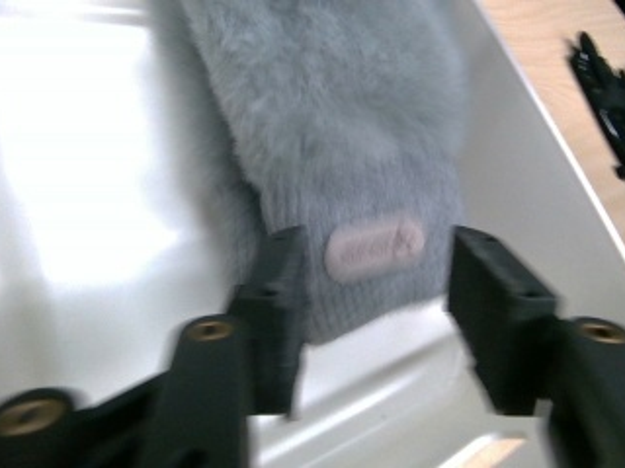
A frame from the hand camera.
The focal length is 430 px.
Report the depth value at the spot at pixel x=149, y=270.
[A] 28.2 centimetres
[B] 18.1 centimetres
[B] 18.1 centimetres

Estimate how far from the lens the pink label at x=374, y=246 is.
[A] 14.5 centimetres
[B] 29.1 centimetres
[A] 14.5 centimetres

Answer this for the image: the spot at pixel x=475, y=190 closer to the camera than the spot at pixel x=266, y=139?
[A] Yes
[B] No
[B] No

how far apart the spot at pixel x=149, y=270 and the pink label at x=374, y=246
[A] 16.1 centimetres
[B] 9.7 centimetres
[B] 9.7 centimetres

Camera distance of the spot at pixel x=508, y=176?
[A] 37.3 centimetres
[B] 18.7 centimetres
[B] 18.7 centimetres

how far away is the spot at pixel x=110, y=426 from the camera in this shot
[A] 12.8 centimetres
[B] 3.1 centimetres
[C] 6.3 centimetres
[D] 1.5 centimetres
[C] 6.3 centimetres

